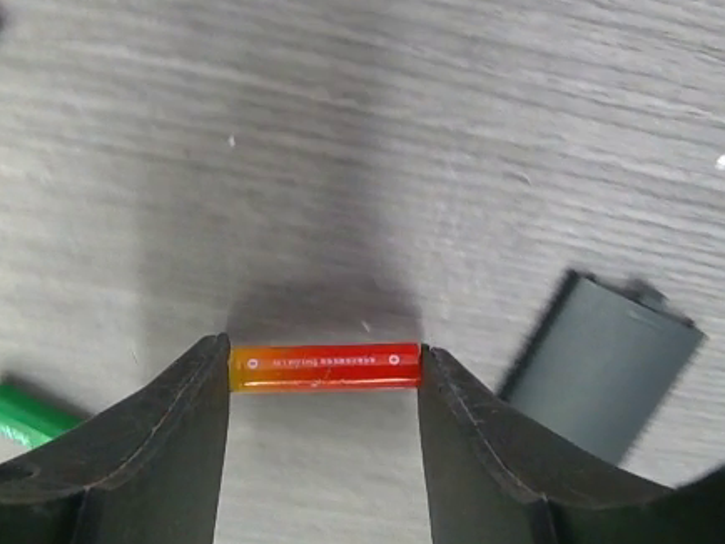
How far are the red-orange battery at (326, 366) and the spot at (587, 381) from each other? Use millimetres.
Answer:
66 mm
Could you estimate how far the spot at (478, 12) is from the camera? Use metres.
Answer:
0.138 m
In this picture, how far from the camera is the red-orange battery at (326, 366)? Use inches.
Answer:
5.6 in
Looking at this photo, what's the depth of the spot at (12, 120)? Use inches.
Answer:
5.3 in
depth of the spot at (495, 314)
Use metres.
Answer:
0.158 m
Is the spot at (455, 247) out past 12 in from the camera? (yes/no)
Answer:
no
